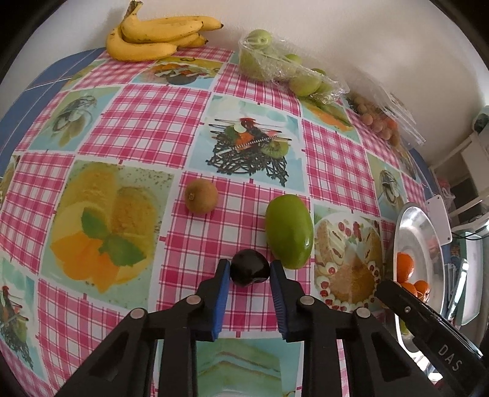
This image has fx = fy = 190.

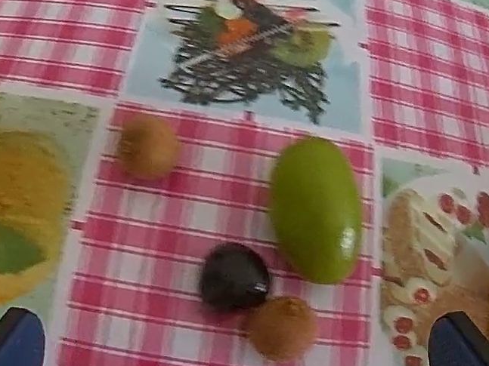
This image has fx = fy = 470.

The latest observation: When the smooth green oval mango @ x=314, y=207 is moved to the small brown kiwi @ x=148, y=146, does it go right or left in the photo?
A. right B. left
B. left
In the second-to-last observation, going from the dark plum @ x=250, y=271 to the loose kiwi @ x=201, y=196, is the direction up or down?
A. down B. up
B. up
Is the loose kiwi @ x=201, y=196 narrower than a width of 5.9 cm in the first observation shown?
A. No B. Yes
B. Yes
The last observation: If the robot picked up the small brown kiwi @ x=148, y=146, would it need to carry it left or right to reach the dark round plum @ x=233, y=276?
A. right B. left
A. right
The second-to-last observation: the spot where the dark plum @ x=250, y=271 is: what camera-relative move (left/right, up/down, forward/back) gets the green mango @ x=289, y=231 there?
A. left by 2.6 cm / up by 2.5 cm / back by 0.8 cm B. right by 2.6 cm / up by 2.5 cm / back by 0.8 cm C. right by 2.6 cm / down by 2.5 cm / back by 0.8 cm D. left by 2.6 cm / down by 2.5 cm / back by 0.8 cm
D. left by 2.6 cm / down by 2.5 cm / back by 0.8 cm
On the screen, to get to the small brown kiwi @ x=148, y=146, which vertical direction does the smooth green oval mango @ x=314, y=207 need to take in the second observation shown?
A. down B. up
B. up
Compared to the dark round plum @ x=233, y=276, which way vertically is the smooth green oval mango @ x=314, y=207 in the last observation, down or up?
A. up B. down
A. up
